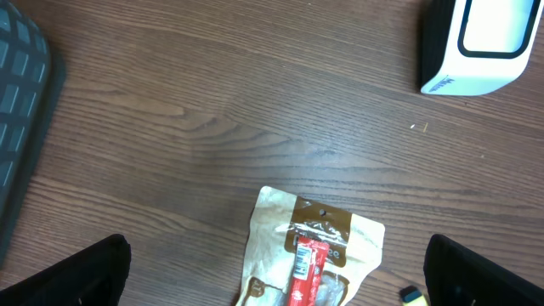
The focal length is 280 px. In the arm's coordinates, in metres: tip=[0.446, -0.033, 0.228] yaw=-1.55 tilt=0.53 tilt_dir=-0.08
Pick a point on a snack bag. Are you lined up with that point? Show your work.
Snack bag: at (290, 217)
Spot straight below the gripper: (261, 196)
Offset right in the image ≈ 0.033 m
Offset up in the image ≈ -0.024 m
Image right, in the arm's axes = (cos(yaw), sin(yaw)) = (cos(-1.55), sin(-1.55)) = (0.021, -1.000)
Image up, in the arm's axes = (-sin(yaw), cos(yaw)) = (1.000, 0.021)
Move = offset right * image right + offset up * image up = 0.033 * (0.021, -1.000) + (-0.024) * (1.000, 0.021) = (-0.023, -0.034) m
New position = tip + move = (0.446, -0.033) + (-0.023, -0.034) = (0.423, -0.067) m
Length of the move = sqrt((-0.023)^2 + (-0.034)^2) = 0.041 m
Lined up (within 0.02 m)? 0.041 >= 0.02, so no
